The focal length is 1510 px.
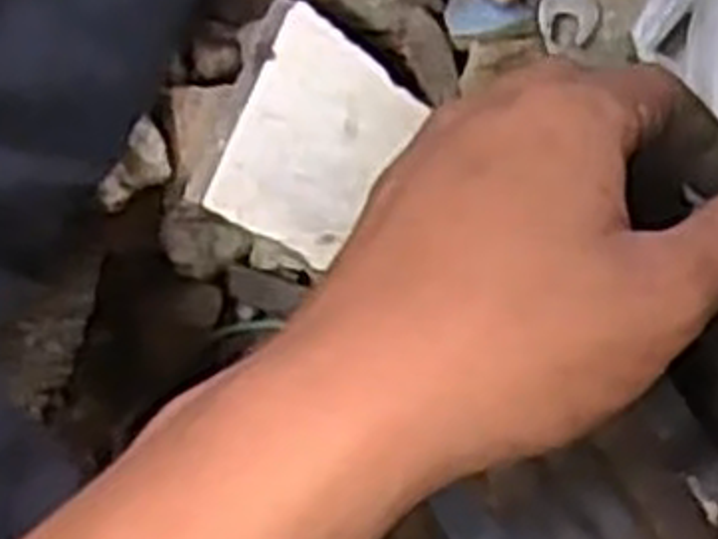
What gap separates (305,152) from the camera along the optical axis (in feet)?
1.42

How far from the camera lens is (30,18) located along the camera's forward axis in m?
0.38

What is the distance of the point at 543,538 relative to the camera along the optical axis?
1.204ft

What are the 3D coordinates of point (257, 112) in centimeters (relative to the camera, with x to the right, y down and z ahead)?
(-2.7, -4.3, 42.3)

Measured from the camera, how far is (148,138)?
43.6 centimetres

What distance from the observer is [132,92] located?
40.1 cm

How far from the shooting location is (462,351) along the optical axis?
28.7cm

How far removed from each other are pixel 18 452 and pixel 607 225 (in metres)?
0.13

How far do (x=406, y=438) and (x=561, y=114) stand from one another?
0.282ft

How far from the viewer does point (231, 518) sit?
271 mm

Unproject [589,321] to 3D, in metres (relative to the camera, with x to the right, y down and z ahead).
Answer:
(0.046, 0.010, 0.298)

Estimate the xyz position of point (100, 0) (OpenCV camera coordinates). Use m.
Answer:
(-0.063, -0.067, 0.387)

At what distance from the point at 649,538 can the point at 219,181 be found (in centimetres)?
15.1

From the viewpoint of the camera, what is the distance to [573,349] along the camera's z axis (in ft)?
0.97

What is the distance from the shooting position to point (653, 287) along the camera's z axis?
0.31m
